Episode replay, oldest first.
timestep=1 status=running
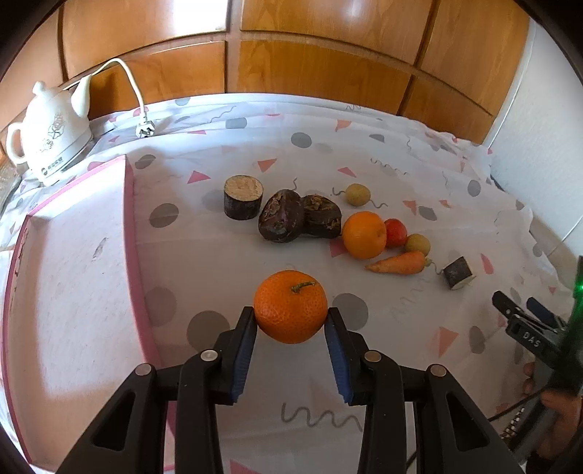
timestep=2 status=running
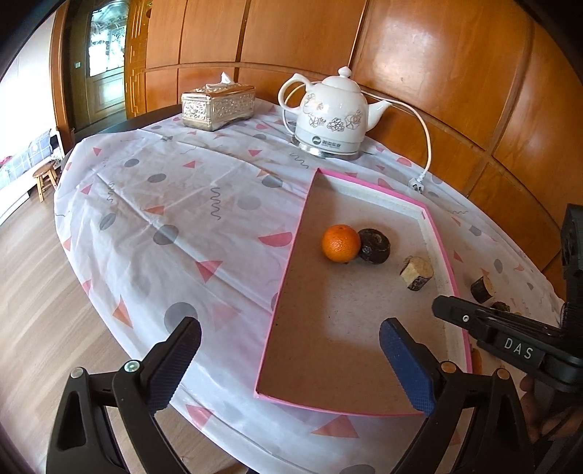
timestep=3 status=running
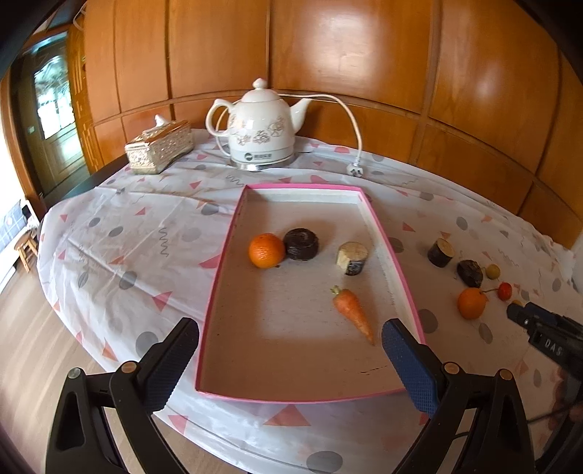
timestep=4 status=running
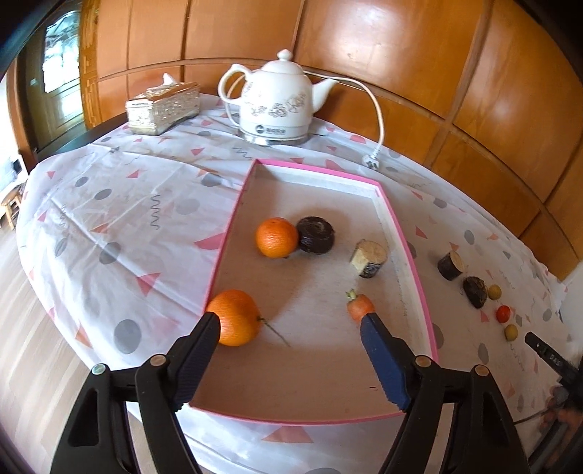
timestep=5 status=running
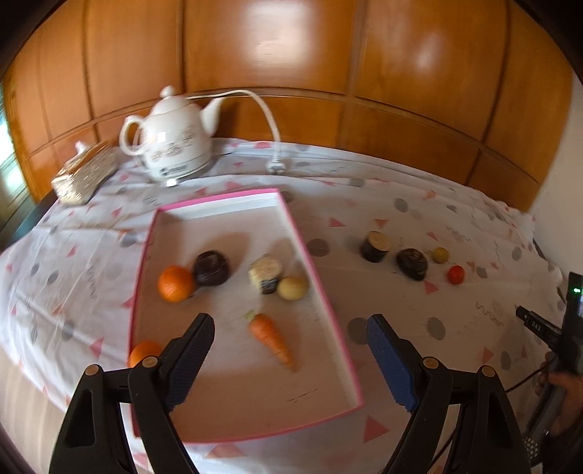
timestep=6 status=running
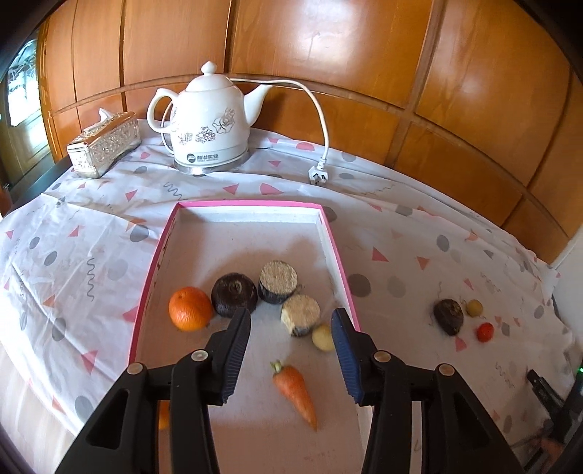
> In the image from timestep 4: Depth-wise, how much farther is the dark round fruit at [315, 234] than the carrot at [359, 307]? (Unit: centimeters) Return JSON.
{"estimate_cm": 3.8}
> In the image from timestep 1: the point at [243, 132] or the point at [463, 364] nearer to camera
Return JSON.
{"estimate": "point at [463, 364]"}
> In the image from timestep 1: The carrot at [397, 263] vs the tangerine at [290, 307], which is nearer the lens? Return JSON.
{"estimate": "tangerine"}
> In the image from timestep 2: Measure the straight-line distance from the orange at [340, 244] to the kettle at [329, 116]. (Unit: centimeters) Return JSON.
{"estimate_cm": 28.7}
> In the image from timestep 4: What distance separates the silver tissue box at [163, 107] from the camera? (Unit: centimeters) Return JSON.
{"estimate_cm": 35.8}
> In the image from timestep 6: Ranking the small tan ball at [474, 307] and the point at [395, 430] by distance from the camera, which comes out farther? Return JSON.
{"estimate": "small tan ball at [474, 307]"}
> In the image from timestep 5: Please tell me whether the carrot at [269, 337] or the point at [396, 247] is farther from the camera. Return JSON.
{"estimate": "point at [396, 247]"}
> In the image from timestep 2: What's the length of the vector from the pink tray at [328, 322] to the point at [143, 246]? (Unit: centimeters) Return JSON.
{"estimate_cm": 19.8}
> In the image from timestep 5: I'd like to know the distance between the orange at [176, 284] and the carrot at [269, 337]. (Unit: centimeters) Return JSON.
{"estimate_cm": 10.3}
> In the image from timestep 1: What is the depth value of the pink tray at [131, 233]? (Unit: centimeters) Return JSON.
{"estimate_cm": 15.4}
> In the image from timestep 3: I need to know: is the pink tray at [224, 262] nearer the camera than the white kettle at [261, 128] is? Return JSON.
{"estimate": true}
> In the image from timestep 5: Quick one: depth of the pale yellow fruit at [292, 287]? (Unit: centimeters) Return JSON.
{"estimate_cm": 21.7}
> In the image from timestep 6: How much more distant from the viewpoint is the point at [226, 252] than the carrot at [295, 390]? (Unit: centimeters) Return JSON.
{"estimate_cm": 9.7}
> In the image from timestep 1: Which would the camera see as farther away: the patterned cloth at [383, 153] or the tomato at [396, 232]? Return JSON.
{"estimate": "patterned cloth"}
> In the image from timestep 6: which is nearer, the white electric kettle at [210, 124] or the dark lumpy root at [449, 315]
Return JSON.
{"estimate": "dark lumpy root"}
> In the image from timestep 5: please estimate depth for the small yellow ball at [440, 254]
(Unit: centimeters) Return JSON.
{"estimate_cm": 28.5}
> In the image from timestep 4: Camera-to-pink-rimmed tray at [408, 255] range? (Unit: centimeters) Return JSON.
{"estimate_cm": 21.7}
